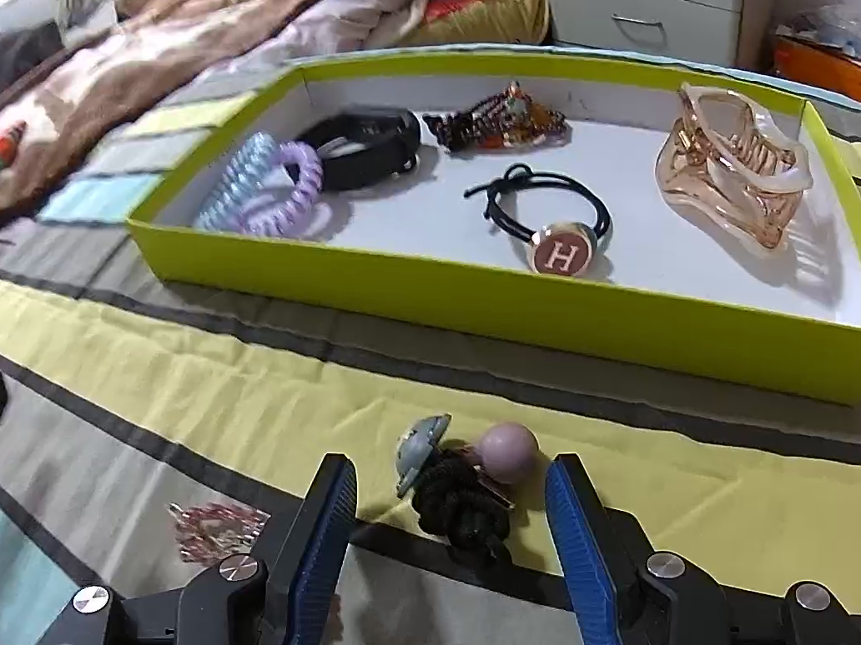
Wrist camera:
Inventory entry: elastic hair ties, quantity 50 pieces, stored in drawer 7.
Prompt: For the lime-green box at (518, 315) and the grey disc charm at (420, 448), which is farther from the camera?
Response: The lime-green box

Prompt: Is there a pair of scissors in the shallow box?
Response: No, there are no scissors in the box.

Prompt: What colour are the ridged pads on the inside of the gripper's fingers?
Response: Blue

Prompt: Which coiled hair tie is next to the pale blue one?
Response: A light purple coiled hair tie is next to the pale blue one.

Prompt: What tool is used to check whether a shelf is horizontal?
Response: A spirit level

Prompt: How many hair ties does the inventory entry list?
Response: The entry lists 50 pieces.

